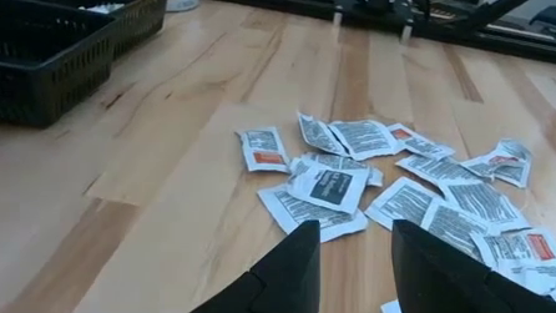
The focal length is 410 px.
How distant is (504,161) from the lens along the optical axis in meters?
0.32

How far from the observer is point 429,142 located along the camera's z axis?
0.34 m

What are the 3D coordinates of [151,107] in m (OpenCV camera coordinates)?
(-0.102, -0.039, 0.345)

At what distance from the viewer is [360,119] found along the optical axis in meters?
0.37

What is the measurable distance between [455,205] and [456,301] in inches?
8.76

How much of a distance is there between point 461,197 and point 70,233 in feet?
0.80

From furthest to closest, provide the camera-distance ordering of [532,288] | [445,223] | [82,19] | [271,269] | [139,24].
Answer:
[139,24], [82,19], [445,223], [532,288], [271,269]

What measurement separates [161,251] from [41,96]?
0.14 metres

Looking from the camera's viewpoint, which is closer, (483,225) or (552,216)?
(483,225)

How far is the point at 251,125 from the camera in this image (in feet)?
1.11

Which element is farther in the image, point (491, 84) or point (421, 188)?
point (491, 84)

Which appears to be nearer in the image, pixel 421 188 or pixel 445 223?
pixel 445 223

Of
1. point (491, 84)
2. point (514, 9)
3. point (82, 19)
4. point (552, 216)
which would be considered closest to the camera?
point (552, 216)

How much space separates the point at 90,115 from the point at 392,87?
0.29 meters

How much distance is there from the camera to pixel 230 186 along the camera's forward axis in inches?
10.61

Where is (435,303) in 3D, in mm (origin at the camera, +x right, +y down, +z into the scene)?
(30, 28, 73)

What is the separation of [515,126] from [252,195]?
0.29 meters

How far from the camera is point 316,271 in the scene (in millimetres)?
84

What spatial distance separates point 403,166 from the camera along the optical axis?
30.2 cm

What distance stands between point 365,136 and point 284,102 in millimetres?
87

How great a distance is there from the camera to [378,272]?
0.713 ft

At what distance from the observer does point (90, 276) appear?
20.2cm

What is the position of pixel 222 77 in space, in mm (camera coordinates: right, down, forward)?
(-53, -77, 407)
